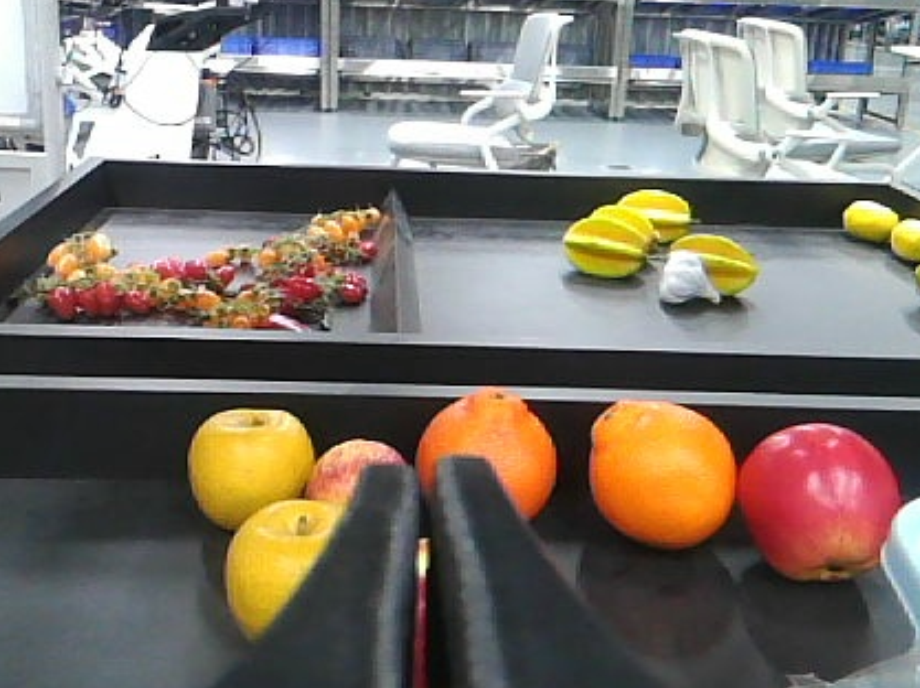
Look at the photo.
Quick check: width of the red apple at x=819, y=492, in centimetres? 9 cm
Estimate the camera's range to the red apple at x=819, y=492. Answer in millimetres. 644 mm
